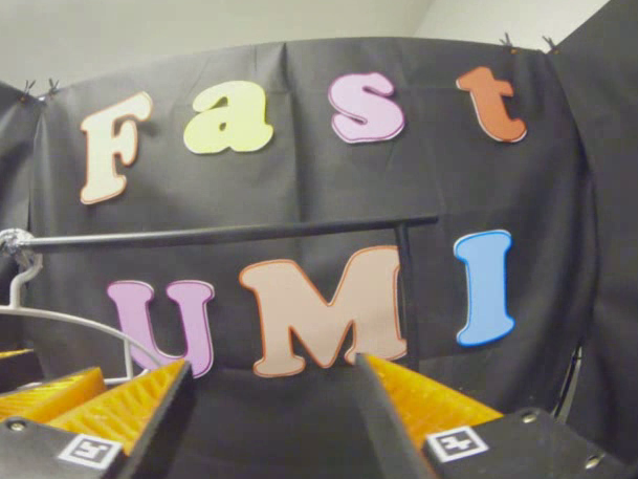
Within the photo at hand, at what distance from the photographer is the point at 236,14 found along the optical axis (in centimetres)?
97.5

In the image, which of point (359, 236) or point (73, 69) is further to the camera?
point (73, 69)

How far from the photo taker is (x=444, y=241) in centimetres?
71.3

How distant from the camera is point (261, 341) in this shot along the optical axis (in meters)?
0.70

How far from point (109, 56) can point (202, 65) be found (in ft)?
1.66

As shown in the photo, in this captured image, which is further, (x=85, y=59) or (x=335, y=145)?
(x=85, y=59)

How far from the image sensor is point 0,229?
0.64 metres

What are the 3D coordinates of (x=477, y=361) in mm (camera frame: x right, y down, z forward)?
(377, 320, 675)

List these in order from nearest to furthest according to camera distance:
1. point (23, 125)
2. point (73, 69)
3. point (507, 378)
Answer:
point (507, 378), point (23, 125), point (73, 69)

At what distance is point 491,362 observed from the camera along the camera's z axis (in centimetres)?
67.2

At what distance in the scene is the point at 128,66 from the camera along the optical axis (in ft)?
2.96

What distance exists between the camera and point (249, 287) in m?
0.70

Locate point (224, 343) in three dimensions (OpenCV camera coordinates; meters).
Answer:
(-0.205, 0.268, 0.701)

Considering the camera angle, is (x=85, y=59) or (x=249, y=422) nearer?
(x=249, y=422)

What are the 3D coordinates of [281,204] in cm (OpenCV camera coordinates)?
(-8.4, -8.8, 74.8)

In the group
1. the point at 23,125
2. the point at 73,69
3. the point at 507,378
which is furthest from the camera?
the point at 73,69

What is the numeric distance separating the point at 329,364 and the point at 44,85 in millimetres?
1543

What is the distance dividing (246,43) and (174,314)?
99.4cm

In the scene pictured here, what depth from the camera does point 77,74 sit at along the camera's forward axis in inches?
37.09

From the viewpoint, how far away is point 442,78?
2.633ft

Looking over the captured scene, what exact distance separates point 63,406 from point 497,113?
99.5 cm

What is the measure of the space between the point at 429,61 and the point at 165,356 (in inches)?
45.56

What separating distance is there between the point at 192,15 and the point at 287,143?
803 mm
